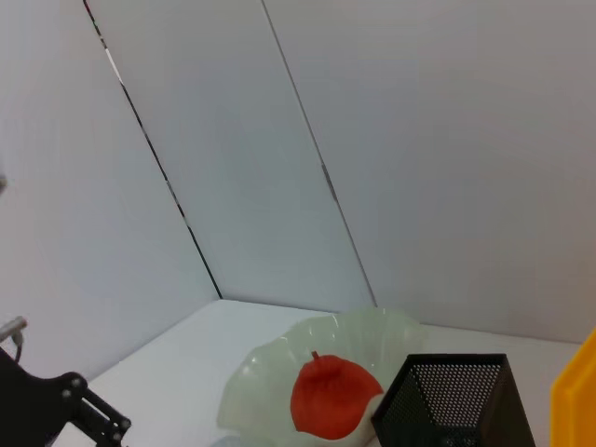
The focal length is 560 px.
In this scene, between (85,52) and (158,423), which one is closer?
(158,423)

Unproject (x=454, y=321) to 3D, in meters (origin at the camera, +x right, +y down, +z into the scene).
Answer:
(0.167, 0.108, 0.628)

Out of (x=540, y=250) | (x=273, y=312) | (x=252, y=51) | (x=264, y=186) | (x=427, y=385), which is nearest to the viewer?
(x=427, y=385)

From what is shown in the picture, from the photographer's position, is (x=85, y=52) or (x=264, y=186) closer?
(x=264, y=186)

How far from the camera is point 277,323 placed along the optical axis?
0.827 metres

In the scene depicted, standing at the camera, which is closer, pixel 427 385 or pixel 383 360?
pixel 427 385

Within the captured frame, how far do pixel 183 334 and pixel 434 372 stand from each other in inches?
23.72

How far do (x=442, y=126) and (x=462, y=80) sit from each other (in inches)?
1.91

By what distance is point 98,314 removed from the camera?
35.73 inches

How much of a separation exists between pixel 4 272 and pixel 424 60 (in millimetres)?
662

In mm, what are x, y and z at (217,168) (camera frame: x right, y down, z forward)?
(-130, -85, 841)

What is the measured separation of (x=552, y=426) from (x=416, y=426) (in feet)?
0.249

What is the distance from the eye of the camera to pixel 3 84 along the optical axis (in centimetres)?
81.9

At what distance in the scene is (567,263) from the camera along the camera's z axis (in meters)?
0.496

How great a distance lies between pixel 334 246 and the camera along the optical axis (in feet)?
2.370

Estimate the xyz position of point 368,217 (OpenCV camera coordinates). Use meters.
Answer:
(0.074, -0.009, 0.652)

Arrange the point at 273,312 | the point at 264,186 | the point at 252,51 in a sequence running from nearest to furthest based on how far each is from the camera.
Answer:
1. the point at 252,51
2. the point at 264,186
3. the point at 273,312

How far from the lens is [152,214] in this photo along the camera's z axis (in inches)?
37.85

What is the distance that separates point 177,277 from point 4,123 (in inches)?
14.20

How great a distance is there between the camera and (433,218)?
0.581 meters

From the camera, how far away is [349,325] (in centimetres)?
63.9

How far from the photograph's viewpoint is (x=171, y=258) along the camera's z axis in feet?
3.229

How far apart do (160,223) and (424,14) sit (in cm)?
62.3
